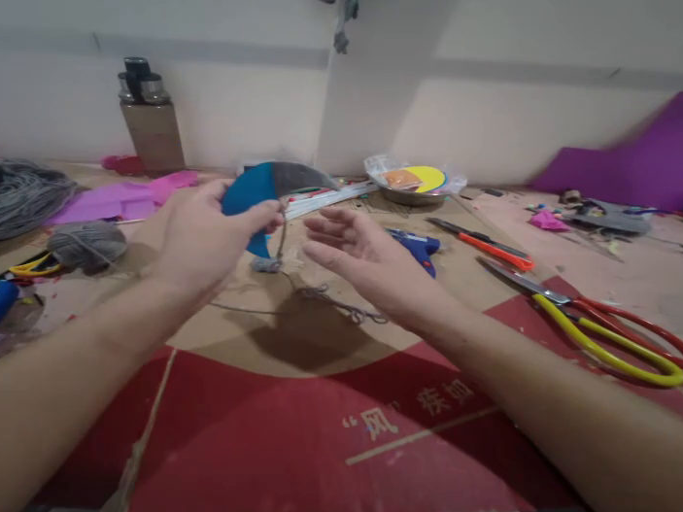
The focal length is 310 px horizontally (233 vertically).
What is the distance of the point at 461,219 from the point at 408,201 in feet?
0.310

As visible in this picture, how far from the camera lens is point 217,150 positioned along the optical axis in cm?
59.3

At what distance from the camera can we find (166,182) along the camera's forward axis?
0.490 meters

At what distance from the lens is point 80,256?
286mm

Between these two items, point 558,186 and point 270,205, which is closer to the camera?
point 270,205

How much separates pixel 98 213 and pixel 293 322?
1.179 feet

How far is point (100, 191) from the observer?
1.402 feet

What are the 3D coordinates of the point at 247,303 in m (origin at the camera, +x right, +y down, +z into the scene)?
(-0.096, 0.064, 0.309)

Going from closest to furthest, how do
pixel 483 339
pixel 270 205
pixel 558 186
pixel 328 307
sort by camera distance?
pixel 483 339 < pixel 270 205 < pixel 328 307 < pixel 558 186

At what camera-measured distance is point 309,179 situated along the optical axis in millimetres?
246

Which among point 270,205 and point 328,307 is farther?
point 328,307

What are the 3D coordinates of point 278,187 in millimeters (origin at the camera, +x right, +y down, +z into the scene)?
(-52, -75, 242)

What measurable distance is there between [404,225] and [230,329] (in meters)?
0.339

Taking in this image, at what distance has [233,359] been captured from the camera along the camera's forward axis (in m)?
0.257

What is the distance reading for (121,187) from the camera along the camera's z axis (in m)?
0.440

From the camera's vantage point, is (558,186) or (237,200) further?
(558,186)

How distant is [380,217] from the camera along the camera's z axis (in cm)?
51.7

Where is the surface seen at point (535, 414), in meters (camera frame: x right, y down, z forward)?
(0.113, 0.123, 0.219)

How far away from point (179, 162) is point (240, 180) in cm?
43.7

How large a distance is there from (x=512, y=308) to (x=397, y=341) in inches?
6.26

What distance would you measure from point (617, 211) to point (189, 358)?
79.9 centimetres

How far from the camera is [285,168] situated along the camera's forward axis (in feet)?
0.764

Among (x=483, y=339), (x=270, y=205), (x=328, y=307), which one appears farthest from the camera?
(x=328, y=307)
